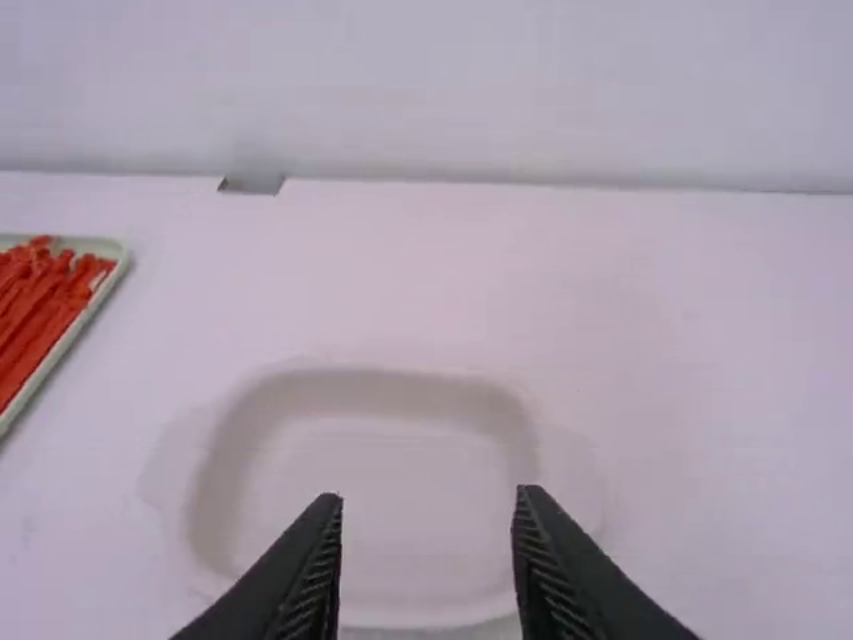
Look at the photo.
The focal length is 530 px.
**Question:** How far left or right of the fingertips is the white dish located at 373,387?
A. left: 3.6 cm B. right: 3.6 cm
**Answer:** A.

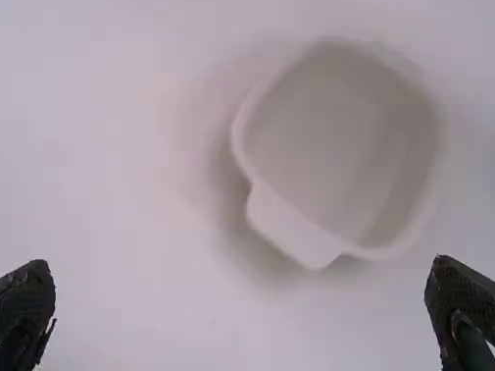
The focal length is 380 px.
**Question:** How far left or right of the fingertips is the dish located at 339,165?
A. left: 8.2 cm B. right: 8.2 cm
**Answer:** B.

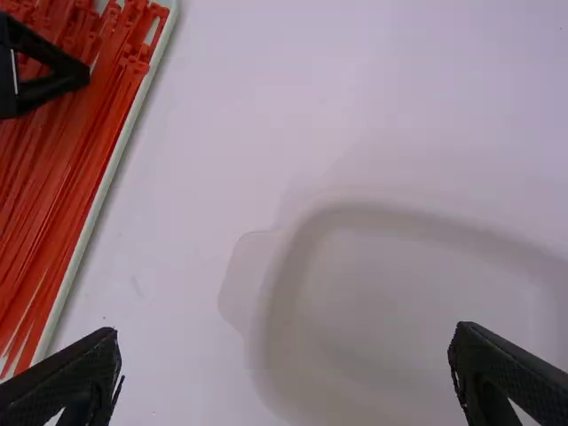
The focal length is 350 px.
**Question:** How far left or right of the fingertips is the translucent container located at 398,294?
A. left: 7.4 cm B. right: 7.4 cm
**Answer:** B.

